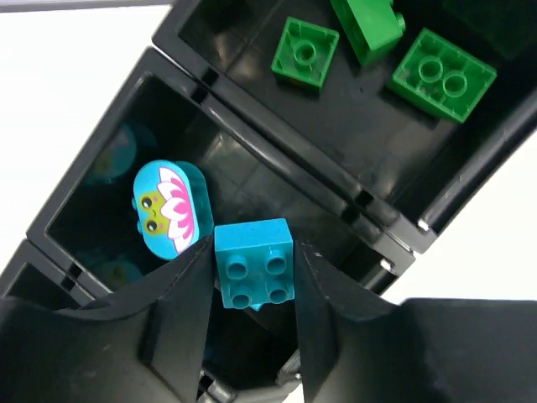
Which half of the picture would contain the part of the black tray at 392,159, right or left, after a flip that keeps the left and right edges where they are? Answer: right
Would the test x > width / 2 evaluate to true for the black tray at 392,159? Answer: yes
